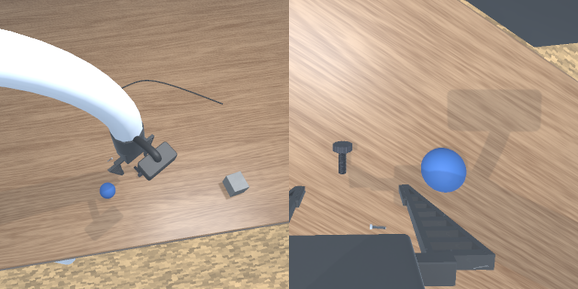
Using depth, how far is the ball seen at (x=443, y=170) from the bolt seen at (x=342, y=151)? Answer: 0.090 m
Using depth, how far is the point at (x=305, y=118) from the point at (x=421, y=192)? Answer: 0.141 m
Using depth, how far is the point at (x=572, y=286) from the point at (x=316, y=197)? Answer: 0.295 m
